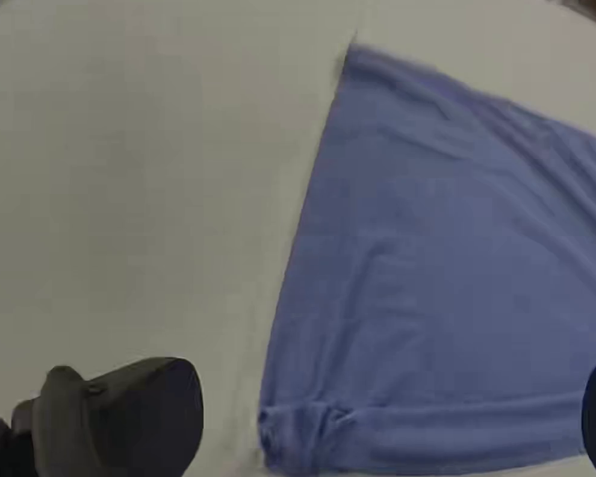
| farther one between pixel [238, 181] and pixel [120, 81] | pixel [120, 81] |
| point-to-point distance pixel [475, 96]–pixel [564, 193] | 0.19 metres |
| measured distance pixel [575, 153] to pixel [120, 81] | 0.63 metres |
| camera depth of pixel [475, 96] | 0.40 metres |
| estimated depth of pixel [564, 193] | 0.33 metres |
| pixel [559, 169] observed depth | 0.35 metres |
